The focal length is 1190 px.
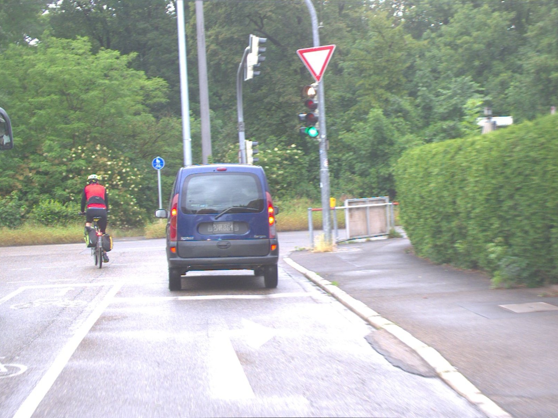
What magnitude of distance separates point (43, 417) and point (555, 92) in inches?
1666

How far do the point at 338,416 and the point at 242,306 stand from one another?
7168 mm

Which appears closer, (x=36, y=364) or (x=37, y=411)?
(x=37, y=411)

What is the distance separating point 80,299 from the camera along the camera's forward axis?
16.4 m

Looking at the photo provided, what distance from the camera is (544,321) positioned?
1206 centimetres

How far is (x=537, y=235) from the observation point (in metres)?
14.1

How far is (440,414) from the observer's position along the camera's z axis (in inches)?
320

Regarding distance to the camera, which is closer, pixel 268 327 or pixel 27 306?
pixel 268 327

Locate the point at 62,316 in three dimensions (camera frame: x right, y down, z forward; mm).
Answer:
(-2599, 1279, 14388)

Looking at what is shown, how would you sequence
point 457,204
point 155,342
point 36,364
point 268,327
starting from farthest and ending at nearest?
1. point 457,204
2. point 268,327
3. point 155,342
4. point 36,364

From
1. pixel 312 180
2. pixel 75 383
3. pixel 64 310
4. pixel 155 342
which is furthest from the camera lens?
pixel 312 180

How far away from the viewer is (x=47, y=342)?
39.3 ft

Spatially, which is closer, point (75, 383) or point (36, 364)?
point (75, 383)

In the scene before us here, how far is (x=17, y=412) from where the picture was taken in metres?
8.12

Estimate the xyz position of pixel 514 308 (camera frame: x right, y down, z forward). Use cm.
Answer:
(262, 110, 1329)

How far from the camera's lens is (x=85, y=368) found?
400 inches

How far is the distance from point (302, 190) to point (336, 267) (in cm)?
2870

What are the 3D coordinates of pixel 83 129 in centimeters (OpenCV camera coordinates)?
(-758, -308, 4635)

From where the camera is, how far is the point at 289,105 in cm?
5336

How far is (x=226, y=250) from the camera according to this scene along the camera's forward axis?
54.8 ft

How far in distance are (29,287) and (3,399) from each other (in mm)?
10214

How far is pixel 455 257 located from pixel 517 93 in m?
36.7

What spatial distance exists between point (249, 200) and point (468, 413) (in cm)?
911
